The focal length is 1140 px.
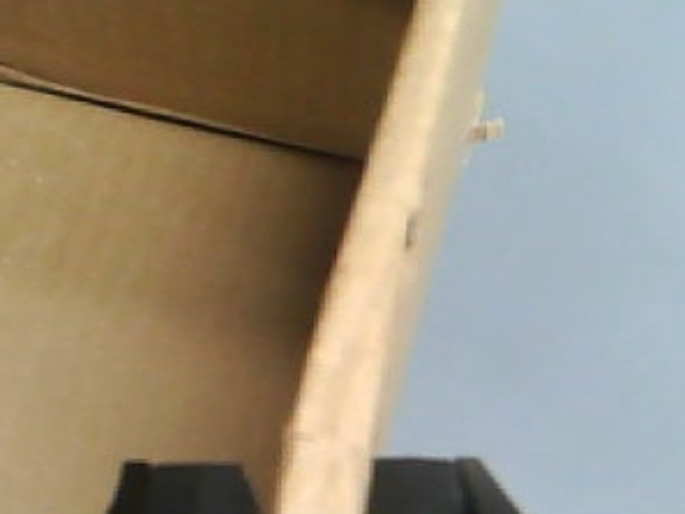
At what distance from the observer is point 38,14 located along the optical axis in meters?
0.303

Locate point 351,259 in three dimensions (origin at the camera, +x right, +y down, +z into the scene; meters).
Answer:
(0.001, 0.000, 0.106)

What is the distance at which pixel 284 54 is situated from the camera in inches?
11.52

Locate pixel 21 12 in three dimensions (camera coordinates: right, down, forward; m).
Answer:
(-0.086, -0.066, 0.303)

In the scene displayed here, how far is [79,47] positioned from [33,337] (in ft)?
0.267

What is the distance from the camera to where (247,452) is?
0.974 feet

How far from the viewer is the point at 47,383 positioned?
11.91 inches

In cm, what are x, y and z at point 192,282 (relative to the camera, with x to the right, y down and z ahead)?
(-4.2, 0.7, 31.6)

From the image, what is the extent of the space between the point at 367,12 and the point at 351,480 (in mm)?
189

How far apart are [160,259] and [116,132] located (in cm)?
4.4

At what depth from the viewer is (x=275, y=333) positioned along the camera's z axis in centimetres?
31.1

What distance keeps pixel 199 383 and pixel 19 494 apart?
5.4 centimetres

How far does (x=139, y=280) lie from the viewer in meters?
0.316

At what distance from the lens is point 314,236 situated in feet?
1.064

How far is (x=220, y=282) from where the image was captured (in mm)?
316

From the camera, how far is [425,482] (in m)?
0.105

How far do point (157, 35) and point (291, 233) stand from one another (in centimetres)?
6.7

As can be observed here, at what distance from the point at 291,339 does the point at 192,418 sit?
34 mm
